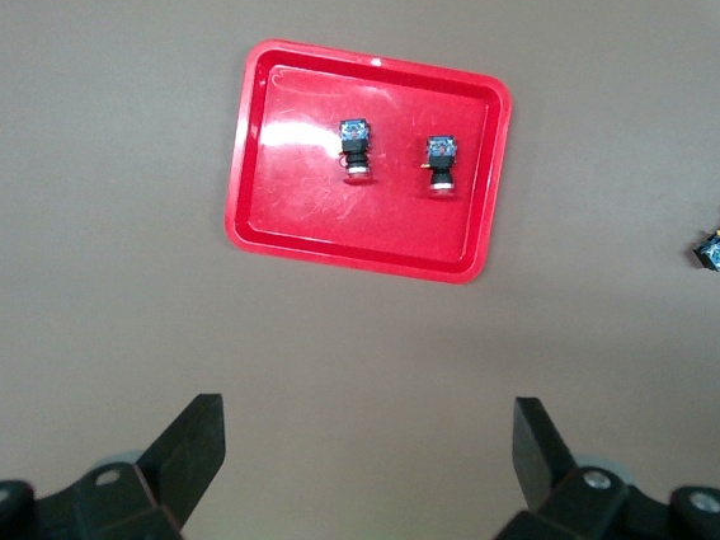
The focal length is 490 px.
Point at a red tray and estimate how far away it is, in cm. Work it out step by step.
Pixel: (292, 209)
Edges: (236, 141), (497, 184)
Size in pixels = sqrt((497 - 236)^2 + (184 - 141)^2) = 265 px
Physical size: about 33.0 cm
Distance = focal length * physical size / size in pixels = 490 * 33.0 / 265 = 61.0 cm
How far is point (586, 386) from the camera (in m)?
0.683
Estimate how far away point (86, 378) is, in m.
0.650
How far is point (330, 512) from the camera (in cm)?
68.3
